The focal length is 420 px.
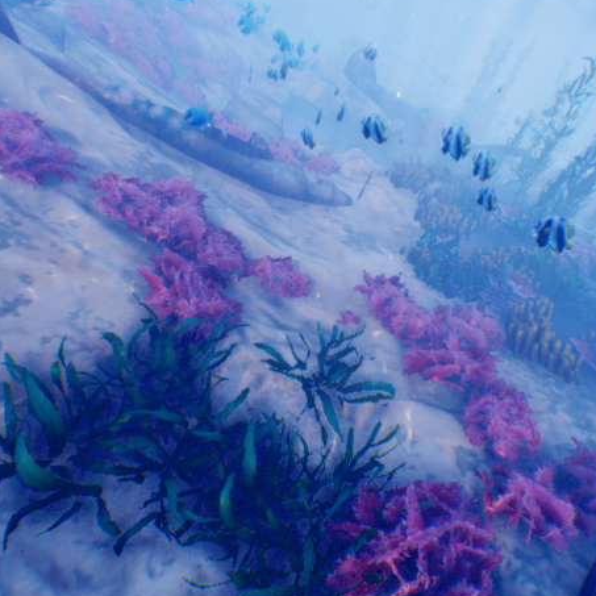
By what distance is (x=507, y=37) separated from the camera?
66.9 m

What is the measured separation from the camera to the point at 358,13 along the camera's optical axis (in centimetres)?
5535

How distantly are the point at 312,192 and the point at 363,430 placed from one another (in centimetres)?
746

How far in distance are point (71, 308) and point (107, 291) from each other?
1.86 ft

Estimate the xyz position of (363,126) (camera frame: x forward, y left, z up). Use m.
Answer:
(7.12, -1.18, 3.06)

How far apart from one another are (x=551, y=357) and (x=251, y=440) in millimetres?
6749

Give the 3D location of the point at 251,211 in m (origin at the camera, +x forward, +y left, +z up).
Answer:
(10.05, 1.07, 2.13)

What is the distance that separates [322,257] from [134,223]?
417 centimetres

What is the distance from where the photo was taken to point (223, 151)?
10442mm

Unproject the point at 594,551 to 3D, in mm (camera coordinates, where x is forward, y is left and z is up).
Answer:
(4976, -3483, -2943)

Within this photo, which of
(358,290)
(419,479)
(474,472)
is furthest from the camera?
(358,290)

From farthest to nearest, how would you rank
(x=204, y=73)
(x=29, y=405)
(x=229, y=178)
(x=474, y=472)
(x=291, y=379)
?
(x=204, y=73) → (x=229, y=178) → (x=291, y=379) → (x=474, y=472) → (x=29, y=405)

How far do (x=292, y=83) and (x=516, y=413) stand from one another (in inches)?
878

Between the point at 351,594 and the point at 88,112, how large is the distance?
30.8ft

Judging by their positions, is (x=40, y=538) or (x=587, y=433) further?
(x=587, y=433)

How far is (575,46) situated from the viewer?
46858mm

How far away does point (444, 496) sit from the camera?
4943 mm

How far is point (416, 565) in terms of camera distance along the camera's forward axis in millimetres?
4709

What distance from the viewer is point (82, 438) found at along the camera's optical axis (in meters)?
4.69

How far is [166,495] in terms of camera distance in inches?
181

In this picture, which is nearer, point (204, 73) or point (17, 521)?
point (17, 521)

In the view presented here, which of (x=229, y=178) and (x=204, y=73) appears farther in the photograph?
(x=204, y=73)

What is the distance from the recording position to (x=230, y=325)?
22.4 feet
